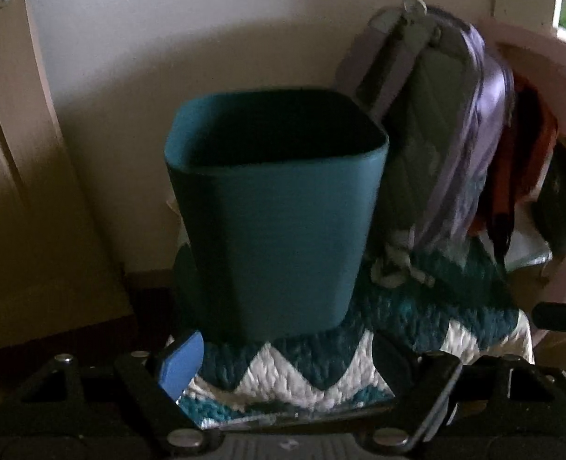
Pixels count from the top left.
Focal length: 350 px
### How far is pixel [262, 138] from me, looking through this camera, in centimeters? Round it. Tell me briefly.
About 50 cm from the camera.

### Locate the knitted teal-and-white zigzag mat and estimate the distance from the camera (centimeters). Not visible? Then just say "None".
[305, 374], 45 cm

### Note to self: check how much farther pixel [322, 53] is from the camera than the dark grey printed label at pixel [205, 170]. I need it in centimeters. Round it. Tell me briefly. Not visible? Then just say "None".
None

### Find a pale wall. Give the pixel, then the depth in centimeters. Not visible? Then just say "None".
[209, 25], 58 cm

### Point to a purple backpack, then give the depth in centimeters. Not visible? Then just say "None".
[445, 137], 43 cm

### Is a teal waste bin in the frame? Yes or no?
Yes.

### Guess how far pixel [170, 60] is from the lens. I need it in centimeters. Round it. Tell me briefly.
Its depth is about 61 cm.

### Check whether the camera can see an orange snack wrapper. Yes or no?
No.

